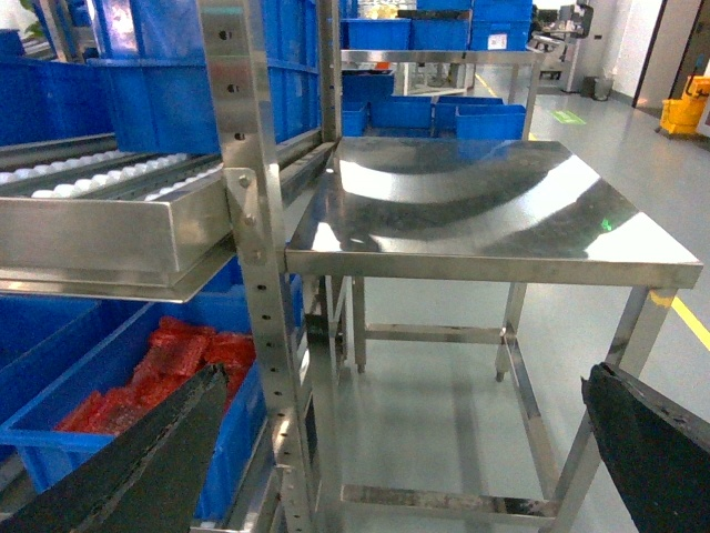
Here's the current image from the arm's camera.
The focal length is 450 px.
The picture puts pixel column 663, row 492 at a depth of 0.077 meters.
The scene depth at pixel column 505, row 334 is 1.376 meters.
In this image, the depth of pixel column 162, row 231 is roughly 0.393 meters.
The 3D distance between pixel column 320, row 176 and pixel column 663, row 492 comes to 0.922 meters.
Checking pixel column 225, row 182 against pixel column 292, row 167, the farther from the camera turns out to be pixel column 292, row 167.
